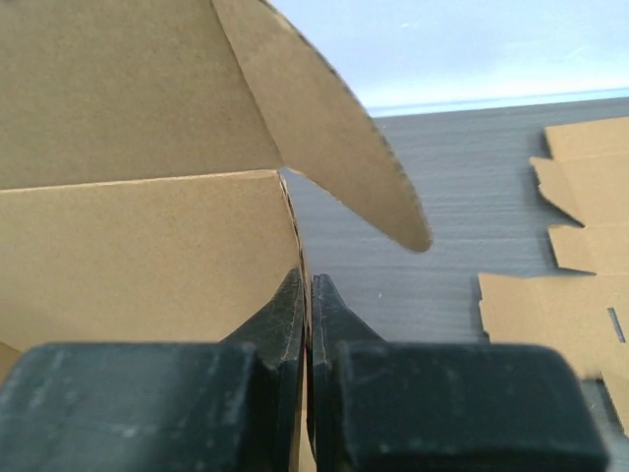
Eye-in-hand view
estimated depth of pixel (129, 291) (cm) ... 17
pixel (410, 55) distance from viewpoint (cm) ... 48
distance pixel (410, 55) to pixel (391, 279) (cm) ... 29
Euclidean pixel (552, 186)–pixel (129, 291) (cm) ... 39
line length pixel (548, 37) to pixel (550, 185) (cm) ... 19
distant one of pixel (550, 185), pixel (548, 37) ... pixel (548, 37)
